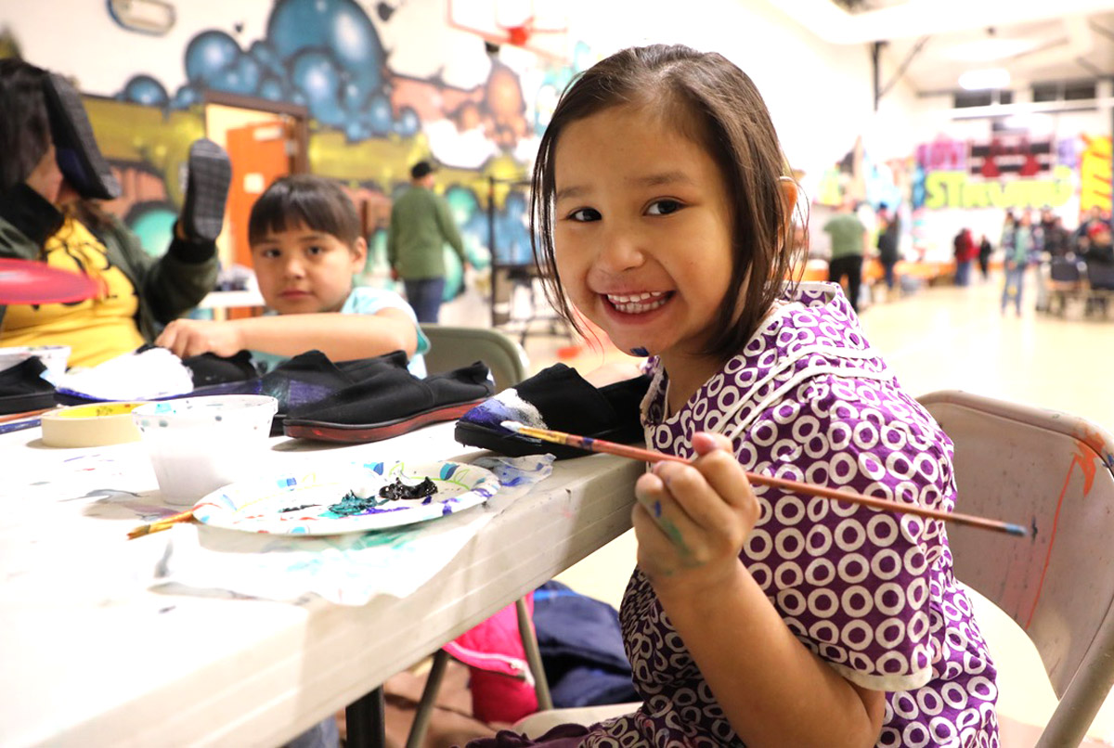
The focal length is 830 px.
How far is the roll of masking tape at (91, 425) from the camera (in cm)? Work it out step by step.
Opposite edges: (41, 430), (136, 424)
Actual size across the view ~ 11.1 cm
Apparent size = sqrt((136 - 41)**2 + (430 - 424)**2) = 95 px
Distance from the camera = focal length * actual size / apparent size = 830 * 11.1 / 95 = 97.0 cm
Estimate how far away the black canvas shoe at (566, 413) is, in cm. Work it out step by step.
Opposite edges: (455, 424), (644, 436)
Actual size across the view ~ 20.6 cm
Apparent size = sqrt((644 - 455)**2 + (436 - 424)**2) = 189 px
Distance from the camera = focal length * actual size / apparent size = 830 * 20.6 / 189 = 90.5 cm
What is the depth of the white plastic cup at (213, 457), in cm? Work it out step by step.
Opposite edges: (132, 413), (276, 413)
Actual size across the view ~ 12.4 cm
Apparent size = 276 - 132 = 144 px
Distance from the camera = focal length * actual size / apparent size = 830 * 12.4 / 144 = 71.5 cm
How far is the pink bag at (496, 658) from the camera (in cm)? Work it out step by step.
Opposite edges: (477, 624), (521, 718)
Actual size across the view ~ 20.9 cm
Apparent size = sqrt((521 - 477)**2 + (718 - 624)**2) = 104 px
Distance from the camera = focal length * actual size / apparent size = 830 * 20.9 / 104 = 166.8 cm
